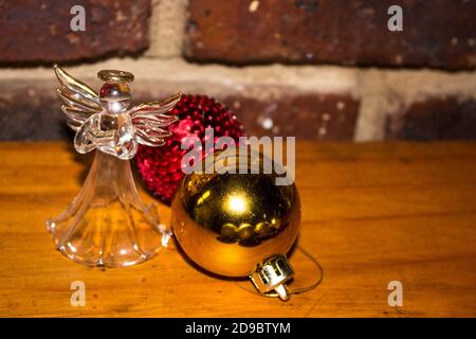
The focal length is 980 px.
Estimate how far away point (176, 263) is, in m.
0.457
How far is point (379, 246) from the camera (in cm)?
47.9
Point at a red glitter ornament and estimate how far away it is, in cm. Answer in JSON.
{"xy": [171, 153], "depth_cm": 46.4}
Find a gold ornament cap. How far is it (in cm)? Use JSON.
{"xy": [273, 275], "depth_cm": 42.8}
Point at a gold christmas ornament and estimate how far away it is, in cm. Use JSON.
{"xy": [238, 225], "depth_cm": 42.3}
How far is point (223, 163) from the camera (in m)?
0.435
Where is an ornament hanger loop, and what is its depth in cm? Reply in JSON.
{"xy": [296, 289], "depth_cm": 44.5}
